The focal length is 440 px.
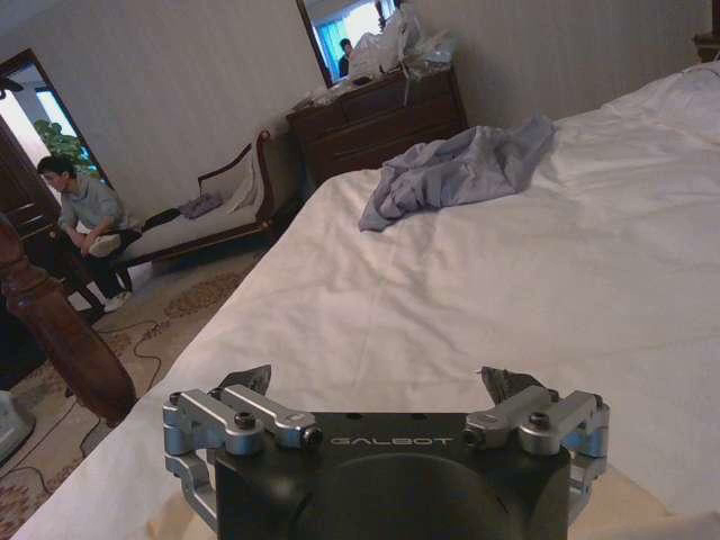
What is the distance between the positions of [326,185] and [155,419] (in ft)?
3.73

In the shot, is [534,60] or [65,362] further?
[534,60]

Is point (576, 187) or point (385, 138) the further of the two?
point (385, 138)

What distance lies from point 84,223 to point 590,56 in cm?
380.5

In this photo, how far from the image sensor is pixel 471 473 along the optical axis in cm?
10.8

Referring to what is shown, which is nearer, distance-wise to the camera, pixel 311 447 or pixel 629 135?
pixel 311 447

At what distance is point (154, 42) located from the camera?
335.4 cm

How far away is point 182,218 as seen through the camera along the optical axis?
11.707 feet

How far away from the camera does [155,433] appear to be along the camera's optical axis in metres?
0.61

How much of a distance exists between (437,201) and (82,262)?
299.3 cm

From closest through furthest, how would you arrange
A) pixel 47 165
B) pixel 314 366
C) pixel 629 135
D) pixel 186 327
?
pixel 314 366, pixel 629 135, pixel 186 327, pixel 47 165

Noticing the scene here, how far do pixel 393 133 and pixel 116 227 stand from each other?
7.211 ft

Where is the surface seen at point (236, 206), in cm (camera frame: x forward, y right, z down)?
(320.1, -85.4, -48.8)

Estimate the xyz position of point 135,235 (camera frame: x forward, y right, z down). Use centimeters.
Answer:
(348.9, -174.0, -30.1)

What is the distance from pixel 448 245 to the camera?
842 millimetres

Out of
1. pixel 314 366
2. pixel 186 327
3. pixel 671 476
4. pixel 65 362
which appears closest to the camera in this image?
pixel 671 476

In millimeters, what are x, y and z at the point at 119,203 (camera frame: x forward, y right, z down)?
(3454, -1848, -556)

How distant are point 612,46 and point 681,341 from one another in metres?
3.06

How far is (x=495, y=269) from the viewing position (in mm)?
705

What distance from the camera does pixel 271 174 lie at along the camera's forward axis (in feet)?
9.82

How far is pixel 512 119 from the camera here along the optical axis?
10.133 feet

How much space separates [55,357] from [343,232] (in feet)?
2.20

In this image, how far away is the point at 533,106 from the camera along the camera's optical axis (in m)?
3.02
